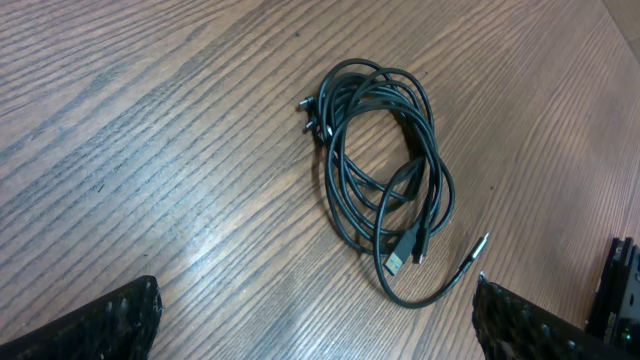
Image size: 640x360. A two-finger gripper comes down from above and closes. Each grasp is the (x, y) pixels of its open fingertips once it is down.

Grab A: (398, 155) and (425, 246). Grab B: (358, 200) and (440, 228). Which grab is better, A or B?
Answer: A

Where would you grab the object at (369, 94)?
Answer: [[388, 160], [440, 237]]

